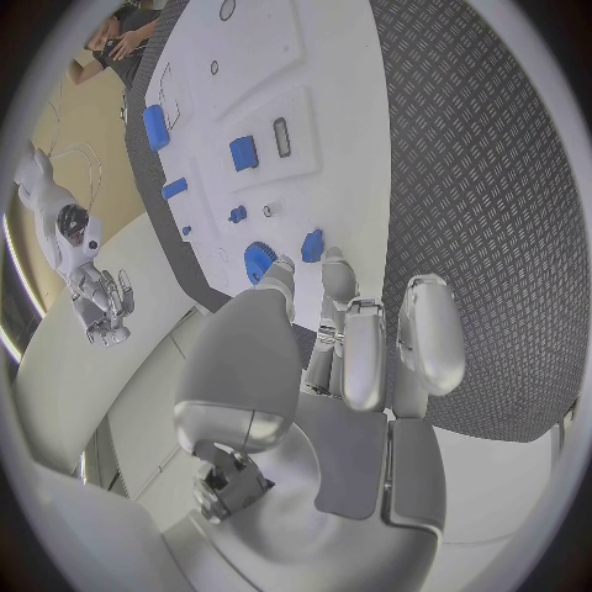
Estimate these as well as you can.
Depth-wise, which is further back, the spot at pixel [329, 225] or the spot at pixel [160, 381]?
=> spot at pixel [160, 381]
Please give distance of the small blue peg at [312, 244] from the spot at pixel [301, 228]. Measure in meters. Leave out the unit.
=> 0.027
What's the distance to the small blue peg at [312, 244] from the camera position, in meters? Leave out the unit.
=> 0.134
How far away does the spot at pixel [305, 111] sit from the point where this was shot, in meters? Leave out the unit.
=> 0.089
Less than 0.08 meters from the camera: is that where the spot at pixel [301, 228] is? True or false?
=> false
